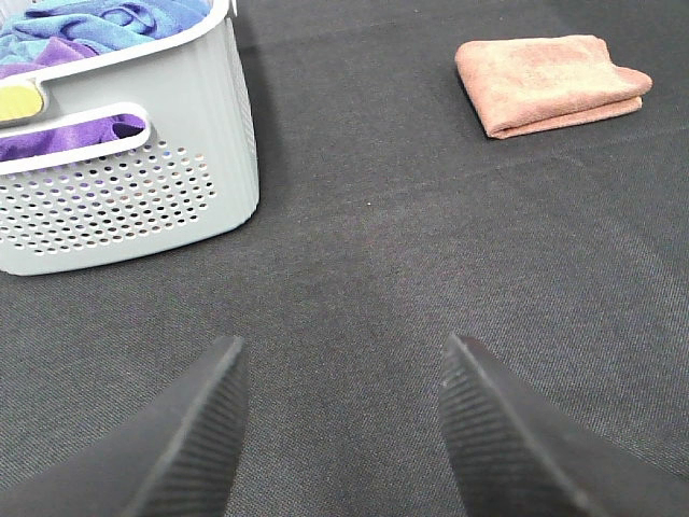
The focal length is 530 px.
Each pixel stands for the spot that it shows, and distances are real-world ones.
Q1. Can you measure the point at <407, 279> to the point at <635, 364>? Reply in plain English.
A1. Somewhere around 171 mm.

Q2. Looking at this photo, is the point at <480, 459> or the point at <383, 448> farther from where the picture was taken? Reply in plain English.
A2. It would be the point at <383, 448>.

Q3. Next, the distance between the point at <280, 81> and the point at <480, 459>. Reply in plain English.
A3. Straight line: 584 mm.

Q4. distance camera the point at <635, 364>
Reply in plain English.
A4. Depth: 375 mm.

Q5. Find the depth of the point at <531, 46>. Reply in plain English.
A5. Close to 586 mm.

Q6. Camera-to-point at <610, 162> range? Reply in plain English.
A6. It's about 507 mm away.

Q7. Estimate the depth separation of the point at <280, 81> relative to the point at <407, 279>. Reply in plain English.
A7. It's 194 mm farther away.

